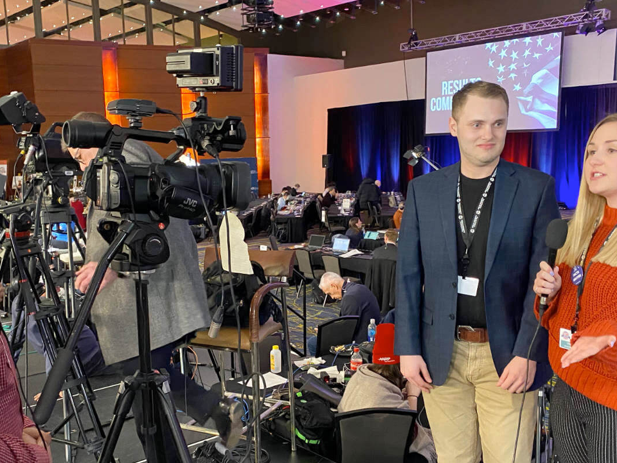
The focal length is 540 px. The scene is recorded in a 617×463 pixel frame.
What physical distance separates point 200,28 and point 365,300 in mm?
15596

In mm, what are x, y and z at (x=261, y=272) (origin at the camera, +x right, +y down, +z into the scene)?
(-288, 252, 3289)

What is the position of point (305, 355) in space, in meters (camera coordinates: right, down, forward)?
(-0.03, 0.99, 4.35)

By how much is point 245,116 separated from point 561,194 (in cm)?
827

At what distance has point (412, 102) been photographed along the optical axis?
15.5 m

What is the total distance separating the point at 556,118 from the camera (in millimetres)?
11729

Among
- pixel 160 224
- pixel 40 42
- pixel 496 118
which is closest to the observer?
pixel 160 224

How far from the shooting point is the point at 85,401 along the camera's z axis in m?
2.22

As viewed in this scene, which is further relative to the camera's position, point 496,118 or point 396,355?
point 396,355

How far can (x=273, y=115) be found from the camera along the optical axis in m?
16.6

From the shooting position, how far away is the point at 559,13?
528 inches

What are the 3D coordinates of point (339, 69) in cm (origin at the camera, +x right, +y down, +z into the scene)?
(94, -507, 1726)

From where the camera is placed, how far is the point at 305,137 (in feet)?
56.2

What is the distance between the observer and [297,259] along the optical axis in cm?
685

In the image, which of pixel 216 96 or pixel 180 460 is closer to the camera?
pixel 180 460

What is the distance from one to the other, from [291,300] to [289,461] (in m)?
4.26

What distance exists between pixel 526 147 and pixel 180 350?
13274 millimetres

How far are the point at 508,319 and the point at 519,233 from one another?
28 cm

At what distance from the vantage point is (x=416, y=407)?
295 cm

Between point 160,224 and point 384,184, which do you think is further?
point 384,184

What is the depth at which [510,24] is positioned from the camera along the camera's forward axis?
14055mm

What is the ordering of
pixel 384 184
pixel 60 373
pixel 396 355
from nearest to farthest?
pixel 60 373, pixel 396 355, pixel 384 184

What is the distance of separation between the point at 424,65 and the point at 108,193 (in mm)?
14256
